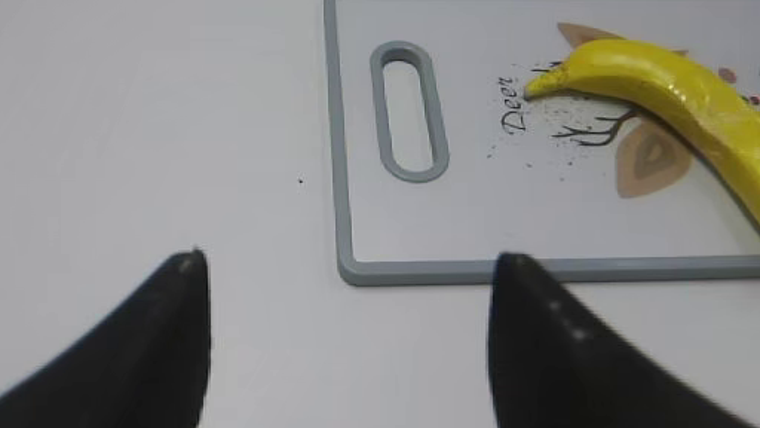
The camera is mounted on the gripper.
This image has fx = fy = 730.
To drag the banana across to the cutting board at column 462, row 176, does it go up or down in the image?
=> down
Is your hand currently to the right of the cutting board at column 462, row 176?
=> Nope.
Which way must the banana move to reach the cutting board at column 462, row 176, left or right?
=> left
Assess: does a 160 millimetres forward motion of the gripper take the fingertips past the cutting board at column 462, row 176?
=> Nope.
